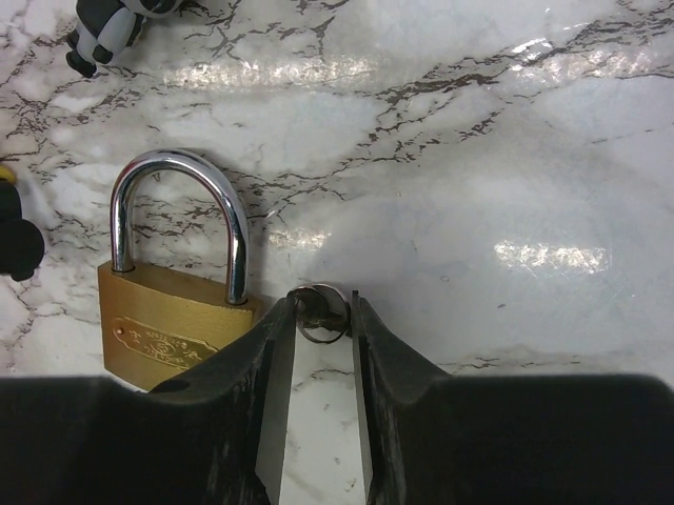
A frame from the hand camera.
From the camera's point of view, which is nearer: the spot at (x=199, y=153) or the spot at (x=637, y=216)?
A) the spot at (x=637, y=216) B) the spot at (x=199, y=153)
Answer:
A
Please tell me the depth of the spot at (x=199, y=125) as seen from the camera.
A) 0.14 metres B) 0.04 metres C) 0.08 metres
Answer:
A
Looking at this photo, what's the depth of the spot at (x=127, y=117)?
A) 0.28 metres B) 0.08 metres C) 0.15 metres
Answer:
C
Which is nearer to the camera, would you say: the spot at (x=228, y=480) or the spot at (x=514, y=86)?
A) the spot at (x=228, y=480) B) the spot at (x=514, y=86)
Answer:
A
